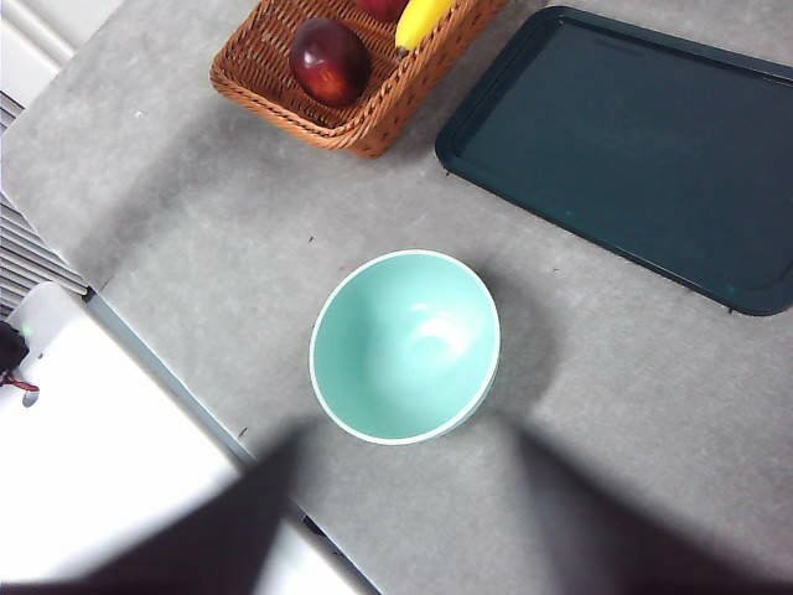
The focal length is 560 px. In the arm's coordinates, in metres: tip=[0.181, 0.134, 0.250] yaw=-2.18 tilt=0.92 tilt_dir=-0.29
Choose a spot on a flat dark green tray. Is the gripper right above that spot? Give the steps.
Flat dark green tray: at (632, 138)
Where the gripper would land: (559, 529)
Error right in the picture ~ 0.080 m
Error up in the picture ~ 0.245 m
Picture right, in the arm's axes = (cos(yaw), sin(yaw)) = (cos(-2.18), sin(-2.18)) = (-0.572, -0.820)
Picture up, in the arm's axes = (-sin(yaw), cos(yaw)) = (0.820, -0.572)
Move = error right * picture right + error up * picture up = 0.080 * (-0.572, -0.820) + 0.245 * (0.820, -0.572) = (0.155, -0.206) m
Target = tip + move = (0.181, 0.134) + (0.155, -0.206) = (0.336, -0.072) m
Length of the move = sqrt(0.155**2 + (-0.206)**2) = 0.258 m
Lined up (within 0.02 m)? 0.258 >= 0.02, so no
